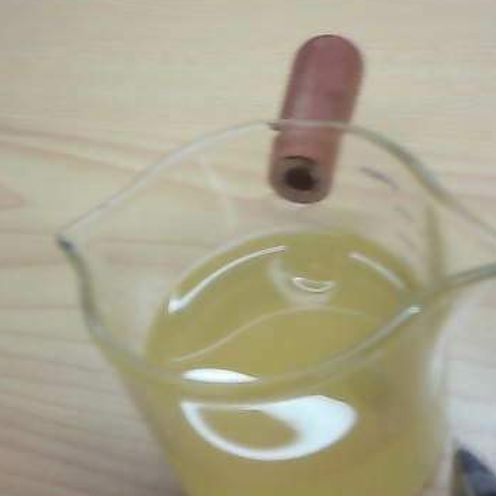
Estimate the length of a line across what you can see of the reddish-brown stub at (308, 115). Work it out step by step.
Real size ≈ 1.5 cm
Edges: (281, 108), (343, 126)
Size in the image = √((343 − 281)² + (126 − 108)²) = 65 px
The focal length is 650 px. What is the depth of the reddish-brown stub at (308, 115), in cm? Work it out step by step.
Depth = focal length × real size / size in the image = 650 × 1.5 / 65 = 15.0 cm
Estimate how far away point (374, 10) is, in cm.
26.2
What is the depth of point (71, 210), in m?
0.207
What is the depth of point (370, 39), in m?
0.247
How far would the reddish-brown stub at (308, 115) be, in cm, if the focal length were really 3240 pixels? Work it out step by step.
Depth = focal length × real size / size in the image = 3240 × 1.5 / 65 = 74.8 cm
